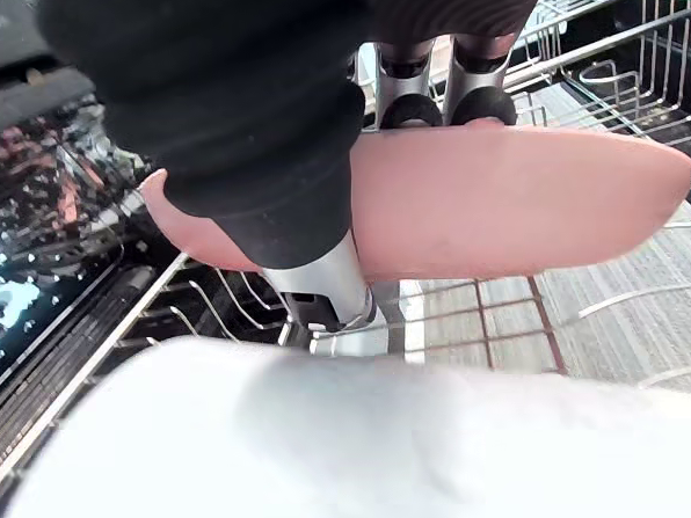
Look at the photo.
the surface at column 582, row 159 or the surface at column 270, row 198 farther away: The surface at column 582, row 159.
camera depth of the pink cup at column 524, row 199: 9.1 cm.
distance from camera to the surface at column 548, row 161: 8.7 cm.
viewer distance to the surface at column 29, row 488: 5.6 cm.
the surface at column 437, row 395 distance from viewpoint: 7.2 cm.
depth at the surface at column 295, row 501: 6.1 cm.
the surface at column 320, row 427 observed depth: 6.7 cm.
